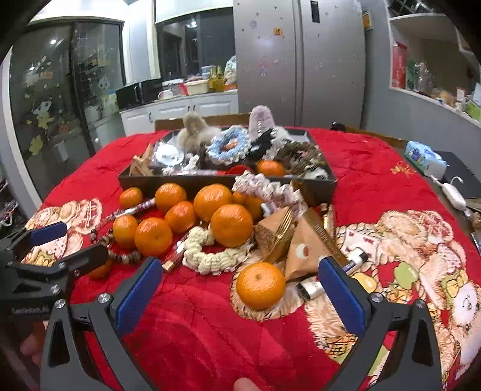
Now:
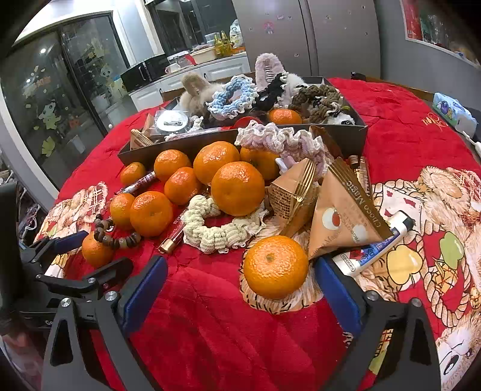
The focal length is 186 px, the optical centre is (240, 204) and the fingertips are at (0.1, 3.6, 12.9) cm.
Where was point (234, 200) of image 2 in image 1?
[230, 234]
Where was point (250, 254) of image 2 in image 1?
[242, 274]
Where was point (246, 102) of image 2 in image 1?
[240, 152]
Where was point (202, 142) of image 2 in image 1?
[200, 182]
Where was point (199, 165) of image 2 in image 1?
[199, 202]
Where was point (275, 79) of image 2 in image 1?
[266, 133]
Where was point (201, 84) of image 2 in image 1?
[200, 126]
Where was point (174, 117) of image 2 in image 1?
[172, 152]
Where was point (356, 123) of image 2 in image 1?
[329, 177]
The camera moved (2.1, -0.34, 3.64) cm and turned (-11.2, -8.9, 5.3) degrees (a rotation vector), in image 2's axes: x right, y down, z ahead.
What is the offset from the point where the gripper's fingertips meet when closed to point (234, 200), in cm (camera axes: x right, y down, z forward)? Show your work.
Match in image 1: (230, 234)
Lens distortion: small
Corrected for the turn = (230, 234) rotated by (11.2, 8.9, -5.3) degrees = (260, 197)
Parallax in x = 260 - 234 = 26 px
Pixels from centre = 260 - 240 = 20 px
Depth = (focal length * move right - pixels from centre * move ahead) / parallax = (186 * 2.1 - 20 * 3.64) / 26 = (390.6 - 72.8) / 26 = 317.8 / 26 = 12.2 cm
Right of the camera = (x - centre x) * depth / focal length = (234 - 240) * 12.2 / 186 = -0.4 cm
Down from the camera = (y - centre y) * depth / focal length = (200 - 204) * 12.2 / 186 = -0.3 cm
From the fingertips = (right, down, depth) - fingertips = (-0.4, -0.3, 12.2) - (0.1, 3.6, 12.9) = (-0.5, -3.9, -0.7) cm
Between the fingers? no
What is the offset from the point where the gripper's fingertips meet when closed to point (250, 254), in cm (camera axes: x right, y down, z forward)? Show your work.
Match in image 1: (242, 274)
Lens distortion: small
Corrected for the turn = (242, 274) rotated by (11.2, 8.9, -5.3) degrees = (275, 234)
Parallax in x = 275 - 250 = 25 px
Pixels from centre = 275 - 240 = 35 px
Depth = (focal length * move right - pixels from centre * move ahead) / parallax = (186 * 2.1 - 35 * 3.64) / 25 = (390.6 - 127.4) / 25 = 263.2 / 25 = 10.5 cm
Right of the camera = (x - centre x) * depth / focal length = (250 - 240) * 10.5 / 186 = 0.6 cm
Down from the camera = (y - centre y) * depth / focal length = (254 - 204) * 10.5 / 186 = 2.8 cm
From the fingertips = (right, down, depth) - fingertips = (0.6, 2.8, 10.5) - (0.1, 3.6, 12.9) = (0.5, -0.8, -2.4) cm
Between the fingers? maybe
